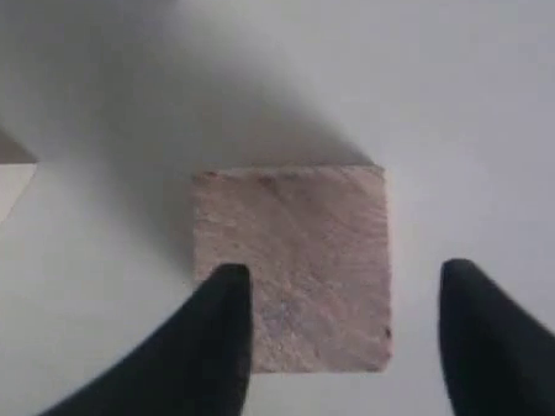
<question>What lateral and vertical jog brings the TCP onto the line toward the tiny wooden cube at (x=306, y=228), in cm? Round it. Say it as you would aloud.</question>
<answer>one centimetre to the left, then zero centimetres up</answer>
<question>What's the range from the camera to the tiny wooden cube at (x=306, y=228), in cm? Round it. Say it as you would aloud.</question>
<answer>fifteen centimetres</answer>
